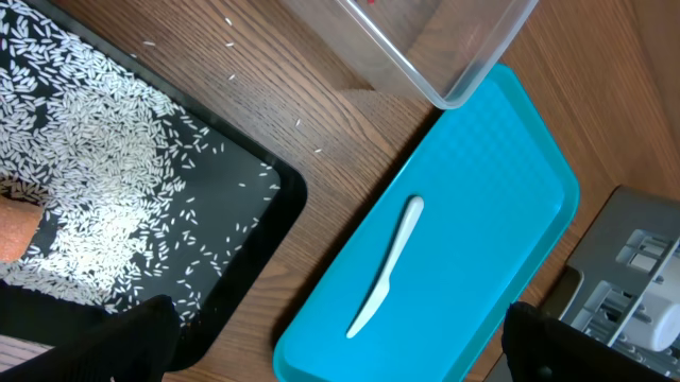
TCP to the black tray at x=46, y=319, side/vertical/depth components? Use metres. Reply in plain English. Measured from the fingertips in the gripper frame, the black tray lies 0.202 metres to the left, 0.110 metres down and 0.101 metres forward.
